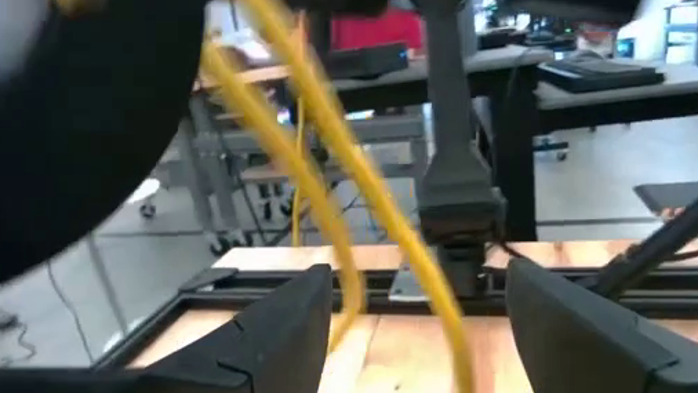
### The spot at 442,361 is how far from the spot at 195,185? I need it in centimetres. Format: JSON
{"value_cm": 240.4}

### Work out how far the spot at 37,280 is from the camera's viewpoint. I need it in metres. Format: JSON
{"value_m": 2.742}

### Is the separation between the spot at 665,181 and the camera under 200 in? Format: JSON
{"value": true}

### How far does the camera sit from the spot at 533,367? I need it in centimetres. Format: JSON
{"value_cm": 8.8}

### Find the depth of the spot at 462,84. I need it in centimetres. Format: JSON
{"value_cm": 44.2}

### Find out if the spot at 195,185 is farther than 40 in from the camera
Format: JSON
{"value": true}

